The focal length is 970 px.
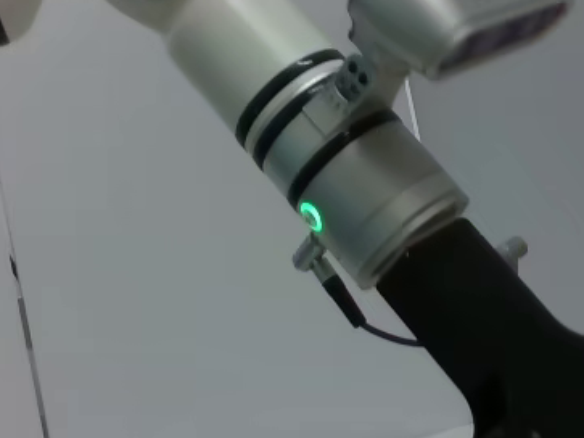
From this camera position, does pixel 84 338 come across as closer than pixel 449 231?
No

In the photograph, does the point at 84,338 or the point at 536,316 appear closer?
the point at 536,316

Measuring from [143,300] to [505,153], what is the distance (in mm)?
349

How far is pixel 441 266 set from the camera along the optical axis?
1.246ft

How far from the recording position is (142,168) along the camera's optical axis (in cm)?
88.5

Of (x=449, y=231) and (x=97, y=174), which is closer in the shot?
(x=449, y=231)

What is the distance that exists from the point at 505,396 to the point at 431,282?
5.1cm

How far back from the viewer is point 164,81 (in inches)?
35.35

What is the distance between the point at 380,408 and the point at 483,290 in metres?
0.59

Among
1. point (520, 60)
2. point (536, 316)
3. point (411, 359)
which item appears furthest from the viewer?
point (411, 359)

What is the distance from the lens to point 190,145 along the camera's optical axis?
2.959 feet

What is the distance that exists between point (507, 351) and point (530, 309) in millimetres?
19

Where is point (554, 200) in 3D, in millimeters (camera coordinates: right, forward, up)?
(221, 817, 16)

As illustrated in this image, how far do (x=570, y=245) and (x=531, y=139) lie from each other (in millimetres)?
96

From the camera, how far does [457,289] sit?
0.38m

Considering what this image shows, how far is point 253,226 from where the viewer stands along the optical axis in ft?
3.01

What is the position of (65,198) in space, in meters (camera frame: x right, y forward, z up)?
(-0.199, 0.859, 0.018)

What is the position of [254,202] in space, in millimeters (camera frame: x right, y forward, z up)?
(-35, 920, 16)

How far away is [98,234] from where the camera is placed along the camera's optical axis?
0.87 m

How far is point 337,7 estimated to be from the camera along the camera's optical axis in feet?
3.16

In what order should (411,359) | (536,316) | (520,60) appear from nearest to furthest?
(536,316) → (520,60) → (411,359)

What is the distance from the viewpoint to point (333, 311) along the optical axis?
939 millimetres

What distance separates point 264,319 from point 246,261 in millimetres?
57
